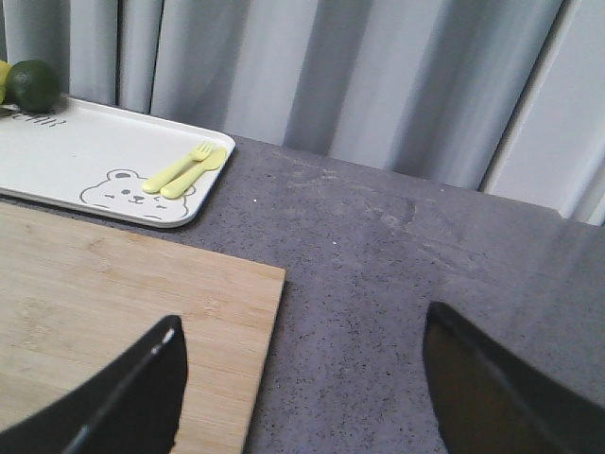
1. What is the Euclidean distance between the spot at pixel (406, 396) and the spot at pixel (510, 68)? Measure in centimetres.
Approximately 49.5 cm
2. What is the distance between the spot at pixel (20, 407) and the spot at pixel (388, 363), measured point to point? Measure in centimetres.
Approximately 26.3 cm
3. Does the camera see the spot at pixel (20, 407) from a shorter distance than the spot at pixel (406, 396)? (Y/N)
Y
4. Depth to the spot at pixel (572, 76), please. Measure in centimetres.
Approximately 63.4 cm
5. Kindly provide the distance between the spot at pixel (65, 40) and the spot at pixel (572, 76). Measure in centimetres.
Approximately 74.2 cm
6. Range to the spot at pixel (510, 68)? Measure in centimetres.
Approximately 65.0 cm
